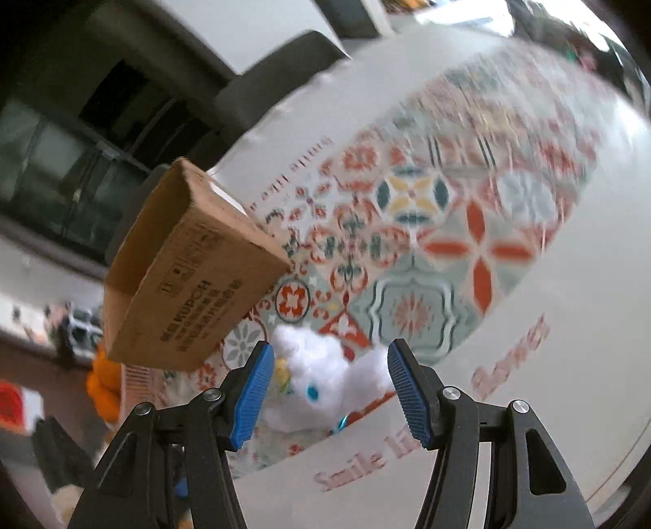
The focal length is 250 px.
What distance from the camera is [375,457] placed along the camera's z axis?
0.194 metres

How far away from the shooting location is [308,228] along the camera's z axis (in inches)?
12.42

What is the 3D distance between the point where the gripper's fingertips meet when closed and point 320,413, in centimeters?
8.1

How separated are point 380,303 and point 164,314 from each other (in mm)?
228

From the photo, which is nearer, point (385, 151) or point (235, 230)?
point (235, 230)

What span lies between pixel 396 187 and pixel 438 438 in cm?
26.9

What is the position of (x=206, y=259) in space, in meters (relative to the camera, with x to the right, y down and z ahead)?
(-0.116, -0.020, 0.218)

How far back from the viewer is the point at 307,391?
7.09 inches

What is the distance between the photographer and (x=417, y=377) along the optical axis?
87 mm

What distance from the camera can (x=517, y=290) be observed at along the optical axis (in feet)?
0.602

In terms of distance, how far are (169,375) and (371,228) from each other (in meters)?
0.426

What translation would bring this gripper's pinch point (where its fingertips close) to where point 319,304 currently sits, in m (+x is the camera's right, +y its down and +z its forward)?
(-0.012, -0.010, 0.144)

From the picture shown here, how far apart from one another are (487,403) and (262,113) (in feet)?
2.301

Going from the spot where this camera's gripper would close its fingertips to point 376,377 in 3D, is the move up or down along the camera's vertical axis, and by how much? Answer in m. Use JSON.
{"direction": "down", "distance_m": 0.031}

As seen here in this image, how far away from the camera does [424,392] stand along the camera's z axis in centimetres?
7.8

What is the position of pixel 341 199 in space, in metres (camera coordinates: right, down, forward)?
(0.015, -0.102, 0.306)

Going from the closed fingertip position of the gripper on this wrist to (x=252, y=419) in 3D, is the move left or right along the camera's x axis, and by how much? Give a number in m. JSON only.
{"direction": "left", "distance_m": 0.031}

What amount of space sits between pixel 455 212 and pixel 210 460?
0.900 feet

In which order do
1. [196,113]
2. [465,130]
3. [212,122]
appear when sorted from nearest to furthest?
[465,130] < [196,113] < [212,122]

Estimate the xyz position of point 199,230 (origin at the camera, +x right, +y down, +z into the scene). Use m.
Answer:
(-0.112, -0.043, 0.193)

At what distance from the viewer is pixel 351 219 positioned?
289mm

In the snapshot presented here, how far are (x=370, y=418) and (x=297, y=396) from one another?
0.261ft

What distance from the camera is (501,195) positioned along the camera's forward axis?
0.697ft

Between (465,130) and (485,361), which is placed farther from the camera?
(465,130)

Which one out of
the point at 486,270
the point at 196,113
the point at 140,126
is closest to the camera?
the point at 486,270

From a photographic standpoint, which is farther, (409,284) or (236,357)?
(236,357)

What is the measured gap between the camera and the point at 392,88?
0.338 m
